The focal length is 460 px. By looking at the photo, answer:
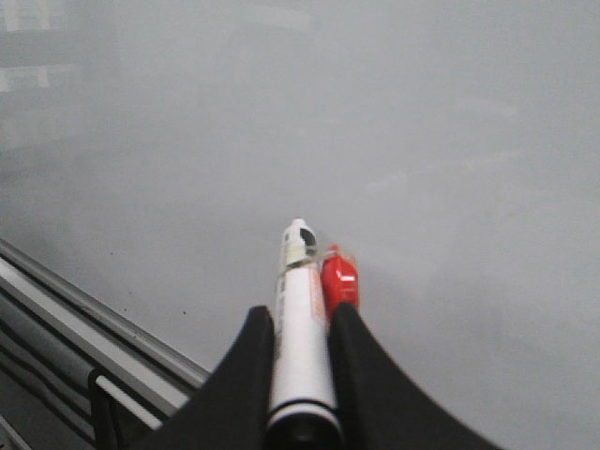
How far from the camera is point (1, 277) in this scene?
0.552m

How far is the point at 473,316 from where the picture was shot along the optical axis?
0.660 ft

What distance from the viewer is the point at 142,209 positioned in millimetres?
333

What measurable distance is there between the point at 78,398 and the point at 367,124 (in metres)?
0.484

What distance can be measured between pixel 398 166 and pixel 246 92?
0.310 feet

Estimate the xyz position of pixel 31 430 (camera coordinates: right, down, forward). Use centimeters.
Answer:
(-39.7, 31.5, 67.4)

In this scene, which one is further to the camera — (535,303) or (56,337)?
(56,337)

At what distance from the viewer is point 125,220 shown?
352 mm

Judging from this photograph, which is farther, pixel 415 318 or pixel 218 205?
pixel 218 205

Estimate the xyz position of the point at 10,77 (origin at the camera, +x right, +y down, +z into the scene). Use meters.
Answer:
(-0.252, -0.118, 0.399)

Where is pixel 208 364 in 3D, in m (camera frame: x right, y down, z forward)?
(-0.071, 0.111, 0.342)

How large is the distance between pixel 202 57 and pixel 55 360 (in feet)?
1.423

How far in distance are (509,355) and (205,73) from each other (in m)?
0.208

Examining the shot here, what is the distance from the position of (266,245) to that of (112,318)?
0.221 meters

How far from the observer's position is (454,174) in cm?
18.9

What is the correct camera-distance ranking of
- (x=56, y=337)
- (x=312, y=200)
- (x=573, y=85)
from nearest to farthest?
1. (x=573, y=85)
2. (x=312, y=200)
3. (x=56, y=337)

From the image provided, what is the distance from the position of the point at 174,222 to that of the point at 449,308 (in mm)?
190

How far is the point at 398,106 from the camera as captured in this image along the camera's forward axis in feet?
0.641

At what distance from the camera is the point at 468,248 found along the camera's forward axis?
0.194m

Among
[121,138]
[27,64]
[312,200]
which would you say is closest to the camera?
[312,200]

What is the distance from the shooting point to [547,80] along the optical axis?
0.161 metres

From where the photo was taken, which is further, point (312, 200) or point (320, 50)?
point (312, 200)

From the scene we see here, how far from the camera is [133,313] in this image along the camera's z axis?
0.388 m
